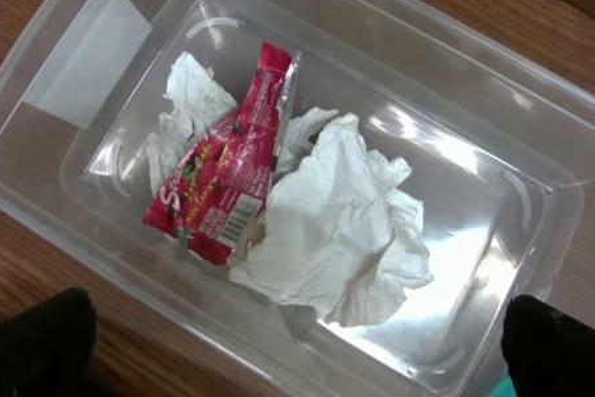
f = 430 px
[INFO] the red snack wrapper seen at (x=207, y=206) horizontal side vs hand: left
